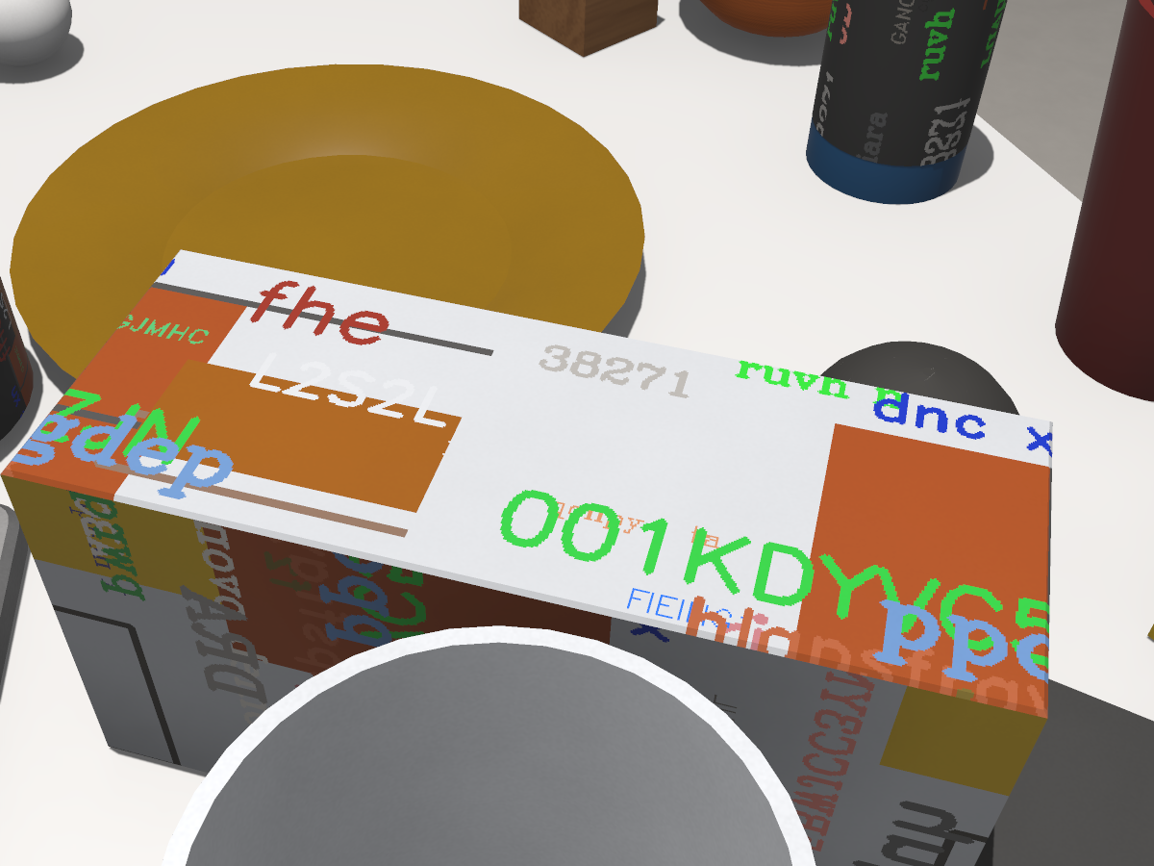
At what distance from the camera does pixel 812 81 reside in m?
0.50

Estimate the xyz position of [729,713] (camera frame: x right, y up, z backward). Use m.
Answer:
(0.025, -0.046, -0.219)

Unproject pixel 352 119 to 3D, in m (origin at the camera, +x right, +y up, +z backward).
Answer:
(-0.076, 0.106, -0.451)

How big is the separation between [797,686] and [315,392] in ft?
0.33

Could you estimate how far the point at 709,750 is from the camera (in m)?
0.19

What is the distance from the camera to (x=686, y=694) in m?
0.19

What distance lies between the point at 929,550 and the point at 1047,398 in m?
0.18

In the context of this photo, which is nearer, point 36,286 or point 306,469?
point 306,469

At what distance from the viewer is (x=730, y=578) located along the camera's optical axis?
0.21 meters

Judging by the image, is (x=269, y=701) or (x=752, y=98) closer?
(x=269, y=701)

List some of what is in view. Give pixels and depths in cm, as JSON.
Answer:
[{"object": "box", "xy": [556, 502], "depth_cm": 22.5}]

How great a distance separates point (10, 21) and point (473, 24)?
0.17 meters

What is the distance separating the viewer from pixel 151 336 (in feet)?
0.83

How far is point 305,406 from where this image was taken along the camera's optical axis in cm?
24.0

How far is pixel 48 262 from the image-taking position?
38.5 centimetres

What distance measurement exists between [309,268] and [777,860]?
0.892ft

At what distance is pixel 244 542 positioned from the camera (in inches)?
8.73
